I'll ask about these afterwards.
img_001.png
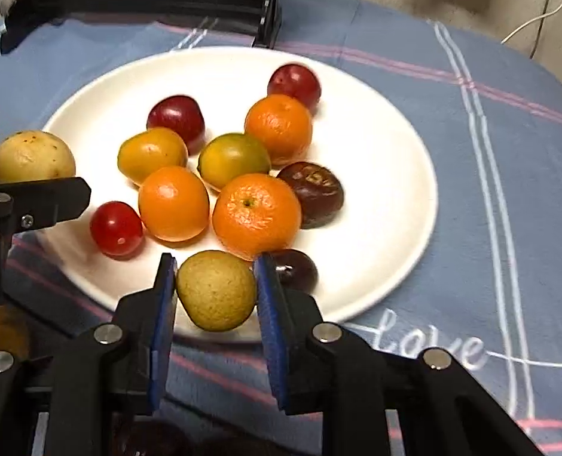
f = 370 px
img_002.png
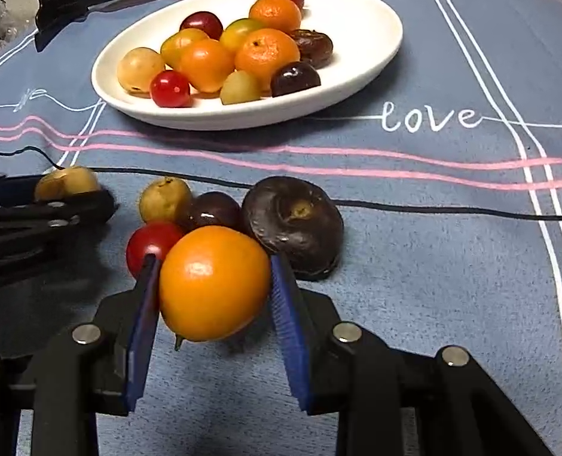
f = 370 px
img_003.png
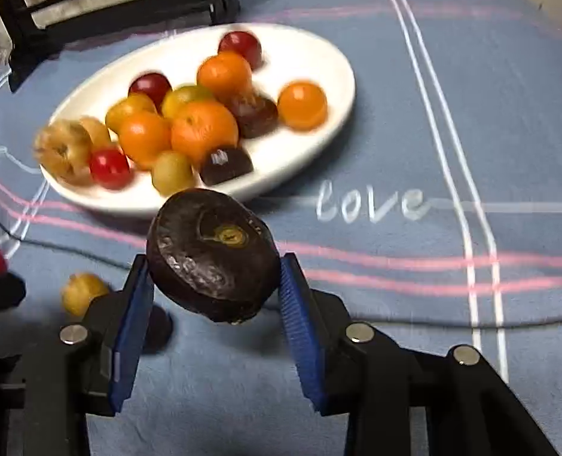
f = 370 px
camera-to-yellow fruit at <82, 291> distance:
6.7 inches.
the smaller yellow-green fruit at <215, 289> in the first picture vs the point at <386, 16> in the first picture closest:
The smaller yellow-green fruit at <215, 289> in the first picture.
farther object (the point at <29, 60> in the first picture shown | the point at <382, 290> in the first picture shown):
The point at <29, 60> in the first picture shown.
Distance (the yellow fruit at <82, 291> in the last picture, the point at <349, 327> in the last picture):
5.7 inches.
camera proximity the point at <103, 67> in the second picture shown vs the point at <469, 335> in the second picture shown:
The point at <469, 335> in the second picture shown.
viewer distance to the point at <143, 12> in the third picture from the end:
14.0 inches.
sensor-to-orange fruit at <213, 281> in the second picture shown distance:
4.2 inches.
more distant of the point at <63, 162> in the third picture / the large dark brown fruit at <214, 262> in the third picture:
The point at <63, 162> in the third picture.
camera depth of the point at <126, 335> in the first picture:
3.0 inches.
